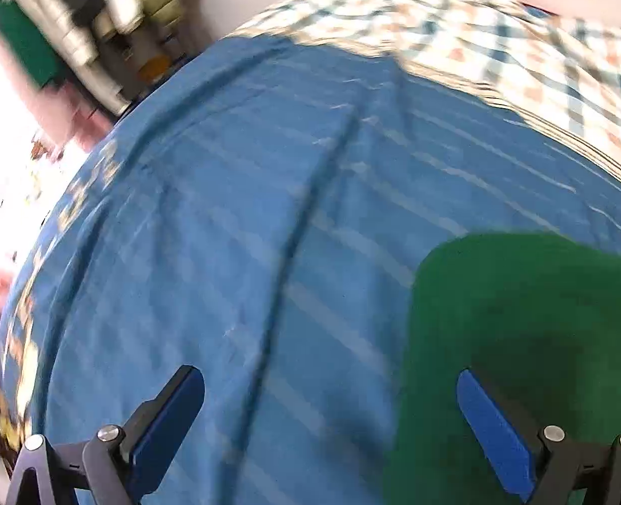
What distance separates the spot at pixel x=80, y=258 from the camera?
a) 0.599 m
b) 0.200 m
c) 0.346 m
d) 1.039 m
c
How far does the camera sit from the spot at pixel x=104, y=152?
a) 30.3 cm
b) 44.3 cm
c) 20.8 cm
b
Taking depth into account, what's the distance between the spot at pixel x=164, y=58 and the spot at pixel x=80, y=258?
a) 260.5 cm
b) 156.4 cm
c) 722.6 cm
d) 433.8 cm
b
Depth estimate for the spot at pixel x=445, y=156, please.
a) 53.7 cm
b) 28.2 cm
b
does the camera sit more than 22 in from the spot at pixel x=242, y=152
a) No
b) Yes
a
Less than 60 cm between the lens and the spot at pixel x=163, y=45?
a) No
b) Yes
a
